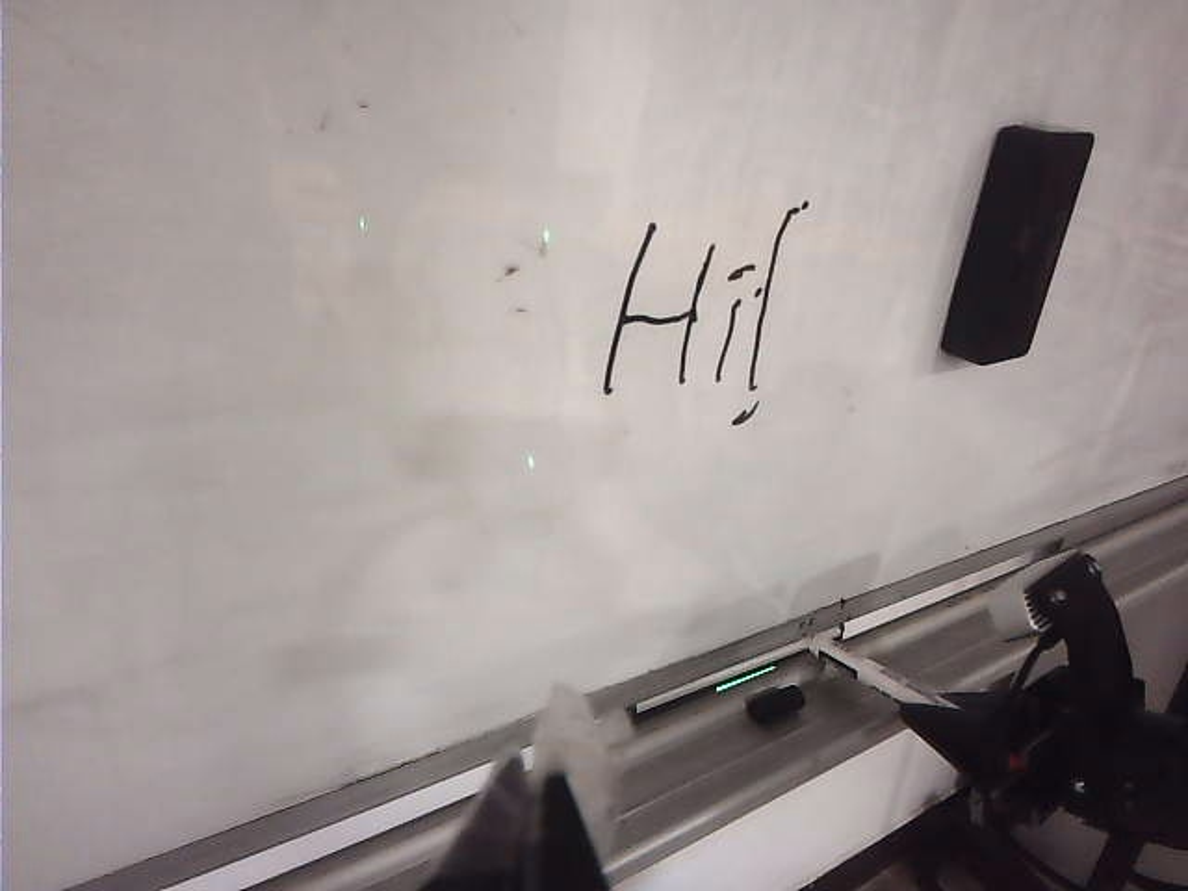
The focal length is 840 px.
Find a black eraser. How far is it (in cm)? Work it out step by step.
Location: (1036, 166)
Edges: (977, 363), (1047, 130)
Size in pixels = sqrt((1047 - 977)**2 + (363 - 130)**2) = 243 px
True size ~ 12.7 cm
Distance = focal length * true size / size in pixels = 840 * 12.7 / 243 = 43.9 cm
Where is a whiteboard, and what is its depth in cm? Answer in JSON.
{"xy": [336, 500], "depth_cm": 31.0}
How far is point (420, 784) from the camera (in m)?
0.391
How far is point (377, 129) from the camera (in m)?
0.262
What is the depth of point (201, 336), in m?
0.259
